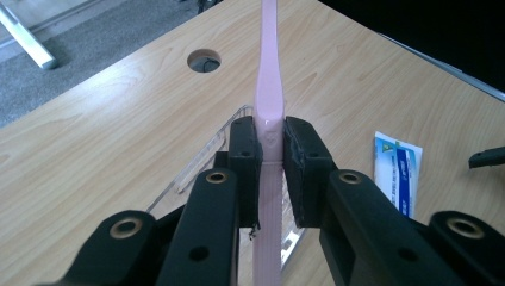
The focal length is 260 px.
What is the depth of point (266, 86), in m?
0.106
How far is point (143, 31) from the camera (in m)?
1.278
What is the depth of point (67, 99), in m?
0.330
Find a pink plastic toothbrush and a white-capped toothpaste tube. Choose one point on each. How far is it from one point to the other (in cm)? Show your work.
Pink plastic toothbrush: at (268, 99), depth ~ 10.3 cm
White-capped toothpaste tube: at (398, 155), depth ~ 30.2 cm
Gap in the image plane ~ 16.8 cm
Depth gap = 30.2 - 10.3 = 19.9 cm
Total distance = sqrt(gap in the image plane**2 + depth gap**2) = sqrt(16.8**2 + 19.9**2) = 26.0 cm
